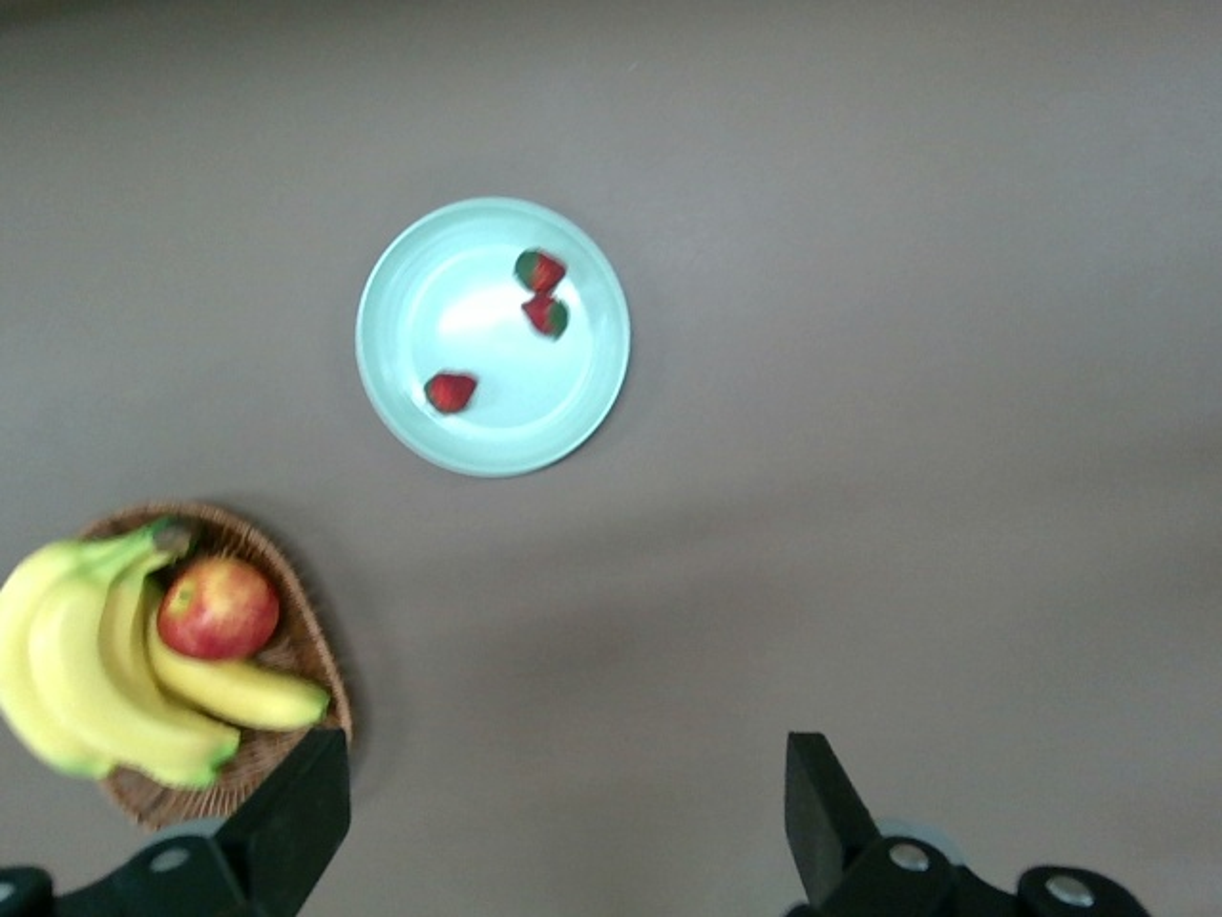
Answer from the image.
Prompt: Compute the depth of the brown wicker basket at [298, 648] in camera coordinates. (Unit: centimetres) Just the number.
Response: 57.6

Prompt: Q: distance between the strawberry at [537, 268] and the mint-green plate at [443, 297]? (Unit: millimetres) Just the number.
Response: 78

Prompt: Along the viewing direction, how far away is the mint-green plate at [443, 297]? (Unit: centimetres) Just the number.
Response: 55.1

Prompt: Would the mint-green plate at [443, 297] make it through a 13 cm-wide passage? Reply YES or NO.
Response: NO

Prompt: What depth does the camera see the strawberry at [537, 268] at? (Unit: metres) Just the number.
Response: 0.526

